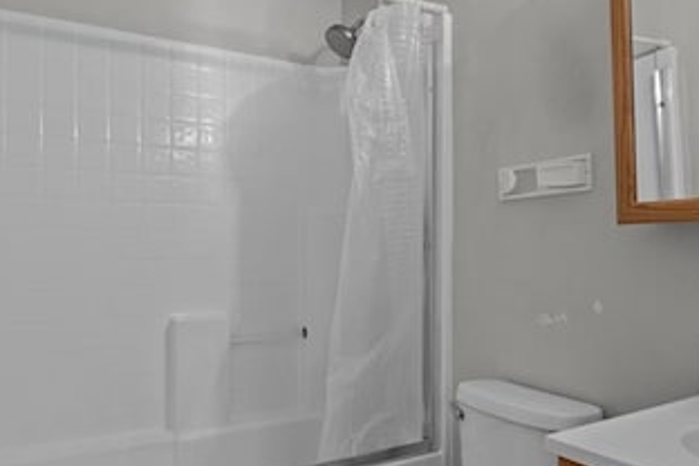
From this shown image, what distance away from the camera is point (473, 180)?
6.13 feet

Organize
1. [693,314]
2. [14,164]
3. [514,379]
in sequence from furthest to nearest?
1. [14,164]
2. [514,379]
3. [693,314]

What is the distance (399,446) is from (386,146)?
2.82 feet

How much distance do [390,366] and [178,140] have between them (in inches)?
41.5

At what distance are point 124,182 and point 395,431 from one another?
117cm

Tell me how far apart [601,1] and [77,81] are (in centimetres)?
156

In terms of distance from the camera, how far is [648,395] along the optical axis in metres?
1.33

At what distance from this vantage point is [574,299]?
1.52 meters

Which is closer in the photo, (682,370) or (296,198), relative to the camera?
(682,370)

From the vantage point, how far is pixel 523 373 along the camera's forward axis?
166 cm

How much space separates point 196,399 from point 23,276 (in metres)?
0.66

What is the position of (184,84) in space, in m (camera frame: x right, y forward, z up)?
(-0.55, 2.22, 0.49)

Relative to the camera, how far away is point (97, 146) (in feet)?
6.89

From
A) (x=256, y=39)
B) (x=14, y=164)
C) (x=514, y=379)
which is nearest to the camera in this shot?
(x=514, y=379)

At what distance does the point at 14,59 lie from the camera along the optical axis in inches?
79.3

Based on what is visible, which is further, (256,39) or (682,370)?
(256,39)

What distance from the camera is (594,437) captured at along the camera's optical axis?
3.13 ft

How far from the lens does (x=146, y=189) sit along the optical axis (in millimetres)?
2153

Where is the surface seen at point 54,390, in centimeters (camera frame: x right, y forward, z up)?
(-90, 201, -49)

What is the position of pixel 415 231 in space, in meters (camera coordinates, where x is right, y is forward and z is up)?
(0.20, 1.87, 0.00)

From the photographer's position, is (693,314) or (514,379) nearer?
(693,314)

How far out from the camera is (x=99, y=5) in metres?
2.20

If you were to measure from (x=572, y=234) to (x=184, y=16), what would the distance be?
60.5 inches
